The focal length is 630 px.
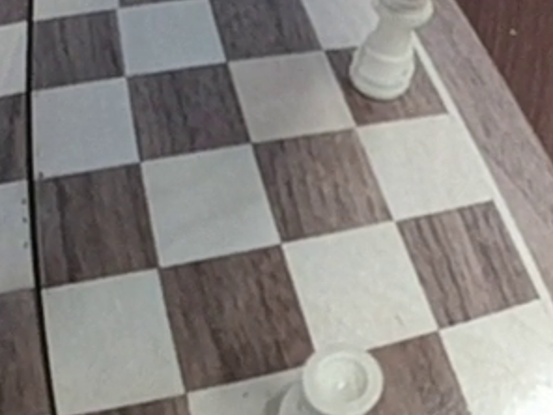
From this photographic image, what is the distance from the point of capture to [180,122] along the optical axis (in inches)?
6.60

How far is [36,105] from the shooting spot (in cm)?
16.7

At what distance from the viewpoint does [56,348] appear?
0.133 metres

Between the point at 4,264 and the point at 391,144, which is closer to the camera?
the point at 4,264

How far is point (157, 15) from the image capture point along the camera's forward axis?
0.189 meters

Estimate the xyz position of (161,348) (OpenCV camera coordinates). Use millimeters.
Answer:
(-25, 31, 135)

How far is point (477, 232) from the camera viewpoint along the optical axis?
15.7 cm

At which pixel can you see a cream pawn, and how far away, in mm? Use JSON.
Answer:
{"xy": [331, 402], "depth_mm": 104}

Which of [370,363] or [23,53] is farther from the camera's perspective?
[23,53]

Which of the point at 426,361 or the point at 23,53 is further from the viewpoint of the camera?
the point at 23,53

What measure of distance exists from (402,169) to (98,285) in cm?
8.4

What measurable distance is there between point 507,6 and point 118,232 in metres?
0.191

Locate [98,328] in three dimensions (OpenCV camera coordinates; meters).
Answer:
(-0.040, 0.027, 0.136)

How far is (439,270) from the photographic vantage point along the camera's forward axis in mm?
151

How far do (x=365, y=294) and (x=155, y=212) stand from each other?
54 mm

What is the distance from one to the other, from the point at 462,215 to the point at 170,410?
8.8 cm

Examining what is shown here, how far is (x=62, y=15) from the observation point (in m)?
0.186

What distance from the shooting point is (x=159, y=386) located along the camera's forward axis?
5.13 inches
